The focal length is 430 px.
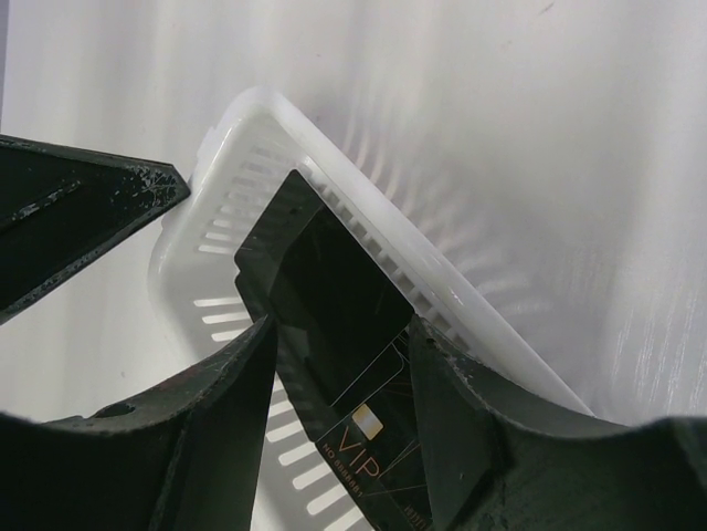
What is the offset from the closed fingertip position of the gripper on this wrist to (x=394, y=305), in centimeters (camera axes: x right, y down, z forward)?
(1.8, -0.8, 0.0)

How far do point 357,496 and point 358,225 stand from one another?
97mm

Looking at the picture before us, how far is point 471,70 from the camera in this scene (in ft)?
0.470

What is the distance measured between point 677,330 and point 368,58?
0.452ft

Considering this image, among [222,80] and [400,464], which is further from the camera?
[222,80]

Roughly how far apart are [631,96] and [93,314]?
0.334 m

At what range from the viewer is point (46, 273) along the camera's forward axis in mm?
144

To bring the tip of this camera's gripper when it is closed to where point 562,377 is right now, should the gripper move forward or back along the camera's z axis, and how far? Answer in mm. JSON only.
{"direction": "back", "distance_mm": 24}

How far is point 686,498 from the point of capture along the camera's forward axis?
3.3 centimetres

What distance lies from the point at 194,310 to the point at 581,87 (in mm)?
166

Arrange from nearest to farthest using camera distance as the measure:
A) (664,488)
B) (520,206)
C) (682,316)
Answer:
(664,488) < (682,316) < (520,206)

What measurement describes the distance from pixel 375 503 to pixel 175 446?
0.111 metres

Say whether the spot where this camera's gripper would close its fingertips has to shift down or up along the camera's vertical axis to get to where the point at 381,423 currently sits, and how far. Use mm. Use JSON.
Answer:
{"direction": "down", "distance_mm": 33}

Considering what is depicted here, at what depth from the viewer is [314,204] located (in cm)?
16.8

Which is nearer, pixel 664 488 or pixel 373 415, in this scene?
pixel 664 488

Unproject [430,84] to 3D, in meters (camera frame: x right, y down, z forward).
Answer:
(0.027, -0.065, 0.152)

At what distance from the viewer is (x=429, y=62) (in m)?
0.152

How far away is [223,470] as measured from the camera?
0.278 ft

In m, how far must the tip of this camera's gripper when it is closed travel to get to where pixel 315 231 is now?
0.041

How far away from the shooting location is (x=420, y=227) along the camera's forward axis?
153 mm

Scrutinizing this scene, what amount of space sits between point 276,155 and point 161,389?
0.356 feet

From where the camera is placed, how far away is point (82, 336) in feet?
1.045

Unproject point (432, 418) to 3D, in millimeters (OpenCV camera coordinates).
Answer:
(20, 37, 107)

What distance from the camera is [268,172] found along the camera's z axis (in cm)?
17.4

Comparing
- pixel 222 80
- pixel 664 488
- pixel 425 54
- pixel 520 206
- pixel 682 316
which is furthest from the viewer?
pixel 222 80

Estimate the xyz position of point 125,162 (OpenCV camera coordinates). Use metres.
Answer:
(-0.081, -0.038, 0.153)

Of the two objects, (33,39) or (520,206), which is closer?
(520,206)
